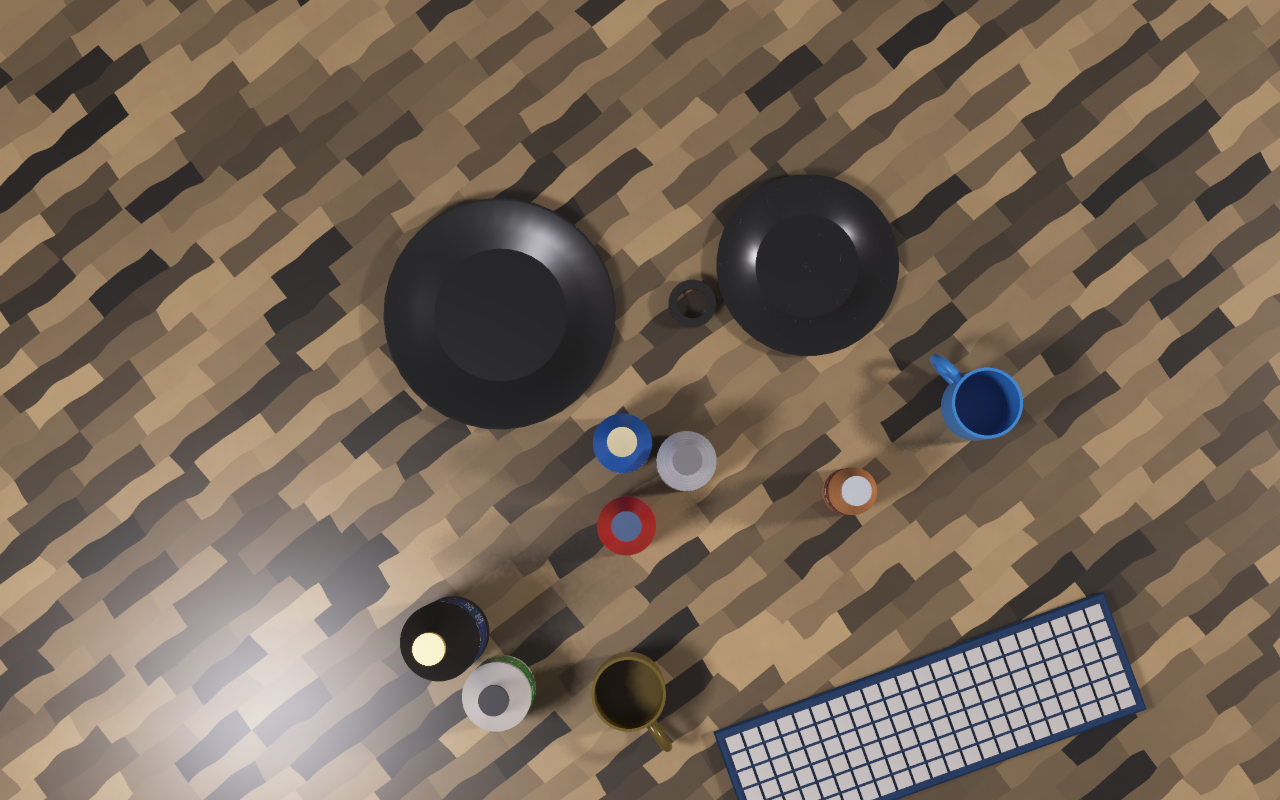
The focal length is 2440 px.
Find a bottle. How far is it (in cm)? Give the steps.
Location: (499, 693)
Edges: (472, 721), (527, 666)
Size in pixels = √((527 - 472)² + (721 - 666)²) = 78 px
Actual size ≈ 8.1 cm
Distance = focal length · actual size / size in pixels = 2440 · 8.1 / 78 = 253.4 cm
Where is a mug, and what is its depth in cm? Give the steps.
Location: (631, 695)
Edges: (594, 707), (665, 699)
Size in pixels = √((665 - 594)² + (707 - 699)²) = 71 px
Actual size ≈ 7.4 cm
Distance = focal length · actual size / size in pixels = 2440 · 7.4 / 71 = 254.3 cm
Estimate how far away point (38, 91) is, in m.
2.58
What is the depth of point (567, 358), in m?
2.56
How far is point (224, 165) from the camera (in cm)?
258.2
